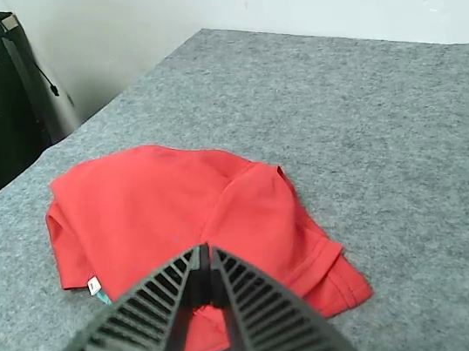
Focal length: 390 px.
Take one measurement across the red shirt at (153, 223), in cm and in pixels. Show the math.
Physical span ≈ 23.0 cm
Endpoints: (48, 216), (328, 237)
Span in the image = √((328 - 48)² + (237 - 216)²) = 281 px
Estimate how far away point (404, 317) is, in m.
0.239
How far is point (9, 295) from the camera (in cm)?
31.8
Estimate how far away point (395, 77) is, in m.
0.415
